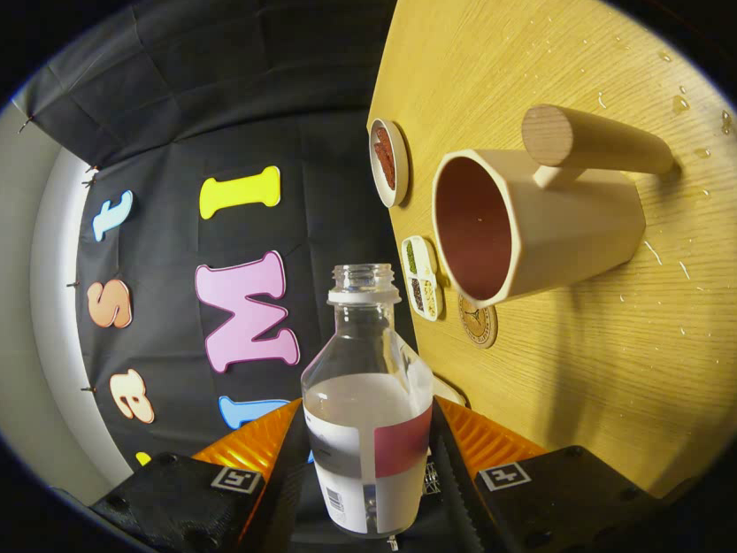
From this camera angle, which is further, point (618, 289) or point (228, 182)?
point (228, 182)

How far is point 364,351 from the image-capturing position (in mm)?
116

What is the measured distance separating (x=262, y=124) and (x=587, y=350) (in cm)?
117.8

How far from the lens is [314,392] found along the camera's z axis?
0.112 m

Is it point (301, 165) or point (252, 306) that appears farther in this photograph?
point (301, 165)

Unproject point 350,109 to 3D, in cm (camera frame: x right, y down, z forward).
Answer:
(-7.0, -72.3, 92.1)

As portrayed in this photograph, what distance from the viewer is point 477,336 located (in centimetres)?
36.0

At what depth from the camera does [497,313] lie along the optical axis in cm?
31.0

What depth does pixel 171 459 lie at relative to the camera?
6.1cm

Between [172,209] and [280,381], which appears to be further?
[172,209]

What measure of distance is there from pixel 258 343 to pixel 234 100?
0.968 meters

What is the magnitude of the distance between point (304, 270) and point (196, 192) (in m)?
0.529

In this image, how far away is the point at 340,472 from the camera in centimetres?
10.3

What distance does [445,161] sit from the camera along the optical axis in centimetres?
13.9

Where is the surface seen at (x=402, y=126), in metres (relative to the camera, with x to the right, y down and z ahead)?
(0.065, -0.343, 0.502)

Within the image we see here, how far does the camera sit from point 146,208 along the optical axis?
838 mm

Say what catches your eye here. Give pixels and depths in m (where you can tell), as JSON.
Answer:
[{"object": "wooden table", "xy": [595, 352], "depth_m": 0.166}, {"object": "beige cup", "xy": [551, 228], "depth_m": 0.091}, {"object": "round coaster", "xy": [478, 321], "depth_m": 0.353}, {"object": "clear plastic bottle", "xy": [365, 352]}, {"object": "round wooden handle", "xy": [591, 142], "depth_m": 0.056}, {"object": "small rectangular dish", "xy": [421, 277], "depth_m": 0.500}]

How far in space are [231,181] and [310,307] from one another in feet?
1.820
